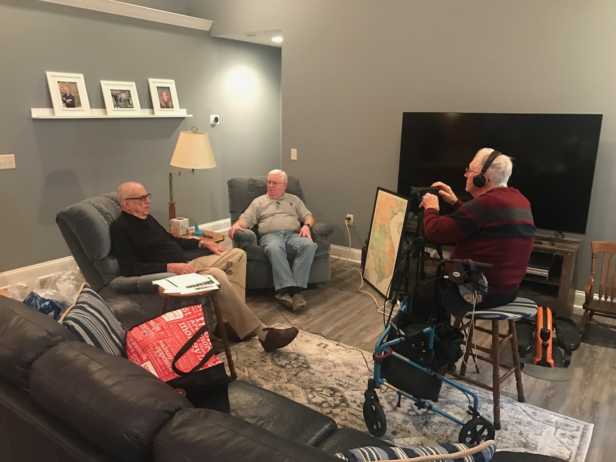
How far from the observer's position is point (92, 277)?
3035 mm

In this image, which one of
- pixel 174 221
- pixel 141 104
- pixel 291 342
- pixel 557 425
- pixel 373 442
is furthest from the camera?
pixel 141 104

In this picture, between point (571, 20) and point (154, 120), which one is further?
point (154, 120)

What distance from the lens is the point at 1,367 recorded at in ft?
4.48

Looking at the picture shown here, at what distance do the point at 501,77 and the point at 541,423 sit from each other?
2575 mm

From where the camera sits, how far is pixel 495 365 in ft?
7.68

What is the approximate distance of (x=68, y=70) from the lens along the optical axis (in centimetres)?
415

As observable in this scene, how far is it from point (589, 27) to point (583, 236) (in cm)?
149

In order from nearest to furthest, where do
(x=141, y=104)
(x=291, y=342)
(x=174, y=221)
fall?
1. (x=291, y=342)
2. (x=174, y=221)
3. (x=141, y=104)

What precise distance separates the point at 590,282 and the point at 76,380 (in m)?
3.21

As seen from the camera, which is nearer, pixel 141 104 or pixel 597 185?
pixel 597 185

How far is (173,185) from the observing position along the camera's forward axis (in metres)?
5.25

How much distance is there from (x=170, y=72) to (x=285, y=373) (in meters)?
3.61

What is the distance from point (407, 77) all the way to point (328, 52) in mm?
848

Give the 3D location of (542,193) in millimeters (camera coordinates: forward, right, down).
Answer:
(3547, 1730, -280)

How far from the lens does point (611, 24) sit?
330 centimetres

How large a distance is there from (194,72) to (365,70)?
2.00 meters

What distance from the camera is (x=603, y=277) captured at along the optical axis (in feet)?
10.8

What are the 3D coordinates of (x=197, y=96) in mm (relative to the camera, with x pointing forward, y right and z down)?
(5359, -1235, -1497)

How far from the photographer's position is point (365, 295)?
4.01 meters

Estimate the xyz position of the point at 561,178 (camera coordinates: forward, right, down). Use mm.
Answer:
(3467, 1830, -379)

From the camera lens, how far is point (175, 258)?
322cm

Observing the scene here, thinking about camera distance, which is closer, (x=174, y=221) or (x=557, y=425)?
(x=557, y=425)
